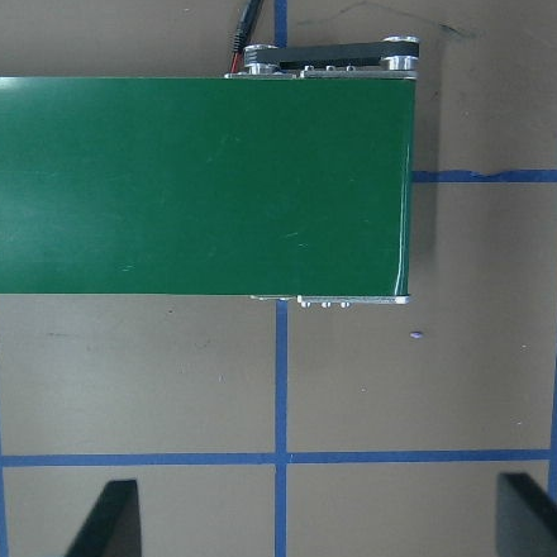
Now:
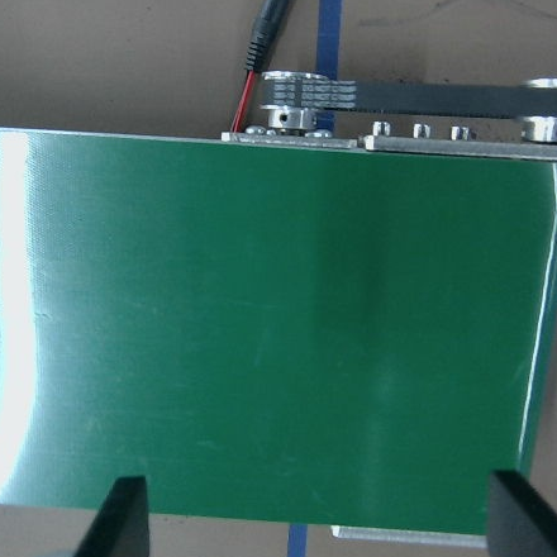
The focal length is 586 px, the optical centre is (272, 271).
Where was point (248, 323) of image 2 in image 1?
[244, 178]
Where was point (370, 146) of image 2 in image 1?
[302, 75]
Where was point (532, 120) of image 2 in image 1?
[387, 59]
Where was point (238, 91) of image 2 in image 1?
[230, 63]
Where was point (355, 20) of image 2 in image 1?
[295, 21]
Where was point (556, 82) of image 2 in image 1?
[398, 38]
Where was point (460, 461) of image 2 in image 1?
[366, 252]
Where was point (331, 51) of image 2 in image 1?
[282, 39]
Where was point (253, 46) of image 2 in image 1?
[237, 37]
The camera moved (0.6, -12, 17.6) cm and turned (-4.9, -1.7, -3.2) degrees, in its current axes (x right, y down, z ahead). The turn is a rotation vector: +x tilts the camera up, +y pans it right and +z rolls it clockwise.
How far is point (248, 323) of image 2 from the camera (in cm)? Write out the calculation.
Same point in image 1: (244, 178)
Lens distortion: small
With the camera's turn undone = (244, 178) rotated by (4.9, 1.7, 3.2) degrees = (268, 125)
Parallax in y = 125 − 323 = -198 px
Pixels from centre = 125 − 271 = -146 px
Depth = (focal length × move down − pixels from centre × move ahead) / parallax = (586 × (-12) − (-146) × 17.6) / (-198) = (-7032 − (-2569.6)) / (-198) = -4462.4 / (-198) = 22.5 cm
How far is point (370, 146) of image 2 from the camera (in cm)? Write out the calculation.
Same point in image 1: (302, 75)
Lens distortion: small
With the camera's turn undone = (302, 75) rotated by (4.9, 1.7, 3.2) degrees = (333, 20)
Parallax in y = 20 − 146 = -126 px
Pixels from centre = 20 − 271 = -251 px
Depth = (focal length × move down − pixels from centre × move ahead) / parallax = (586 × (-12) − (-251) × 17.6) / (-126) = (-7032 − (-4417.6)) / (-126) = -2614.4 / (-126) = 20.7 cm
